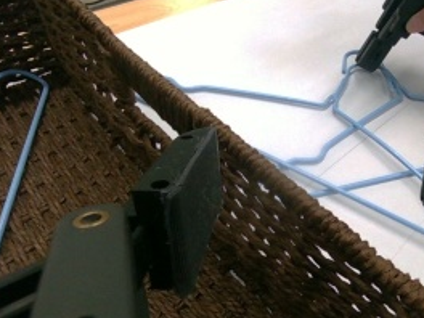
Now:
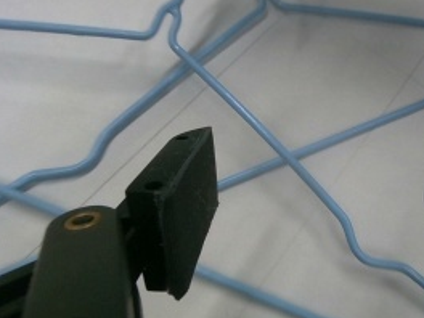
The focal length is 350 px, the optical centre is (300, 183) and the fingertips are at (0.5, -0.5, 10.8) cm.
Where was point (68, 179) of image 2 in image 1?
[311, 163]
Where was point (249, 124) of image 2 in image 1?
[394, 153]
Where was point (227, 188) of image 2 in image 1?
[381, 182]
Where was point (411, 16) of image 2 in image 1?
out of view
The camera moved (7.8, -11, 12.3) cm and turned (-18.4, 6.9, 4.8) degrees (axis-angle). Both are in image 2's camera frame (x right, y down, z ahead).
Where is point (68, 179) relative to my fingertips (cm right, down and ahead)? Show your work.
Match in image 1: (311, 163)
Lens distortion: small
Corrected for the turn = (311, 163) rotated by (18.4, -6.9, -4.8) degrees = (261, 45)
Disparity in x = 261 - 68 = 193 px
Pixels from centre = 261 - 300 = -39 px
Depth = (focal length * move right - pixels from centre * move ahead) / disparity = (350 * 7.8 - (-39) * 12.3) / 193 = (2730 - (-479.7)) / 193 = 3209.7 / 193 = 16.6 cm
Right of the camera = (x - centre x) * depth / focal length = (68 - 300) * 16.6 / 350 = -11.0 cm
Down from the camera = (y - centre y) * depth / focal length = (179 - 183) * 16.6 / 350 = -0.2 cm
From the fingertips = (right, down, depth) - fingertips = (-11.0, -0.2, 16.6) - (0.5, -0.5, 10.8) = (-11.5, 0.3, 5.8) cm
Would the fingertips close on that exact spot? no
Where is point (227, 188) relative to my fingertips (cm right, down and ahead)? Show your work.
Match in image 1: (381, 182)
Lens distortion: small
Corrected for the turn = (381, 182) rotated by (18.4, -6.9, -4.8) degrees = (335, 61)
Disparity in y = 61 - 188 = -127 px
Pixels from centre = 61 - 183 = -122 px
Depth = (focal length * move down - pixels from centre * move ahead) / disparity = (350 * (-11) - (-122) * 12.3) / (-127) = (-3850 - (-1500.6)) / (-127) = -2349.4 / (-127) = 18.5 cm
Right of the camera = (x - centre x) * depth / focal length = (227 - 300) * 18.5 / 350 = -3.9 cm
Down from the camera = (y - centre y) * depth / focal length = (188 - 183) * 18.5 / 350 = 0.3 cm
From the fingertips = (right, down, depth) - fingertips = (-3.9, 0.3, 18.5) - (0.5, -0.5, 10.8) = (-4.4, 0.8, 7.7) cm
Would the fingertips close on that exact spot? no
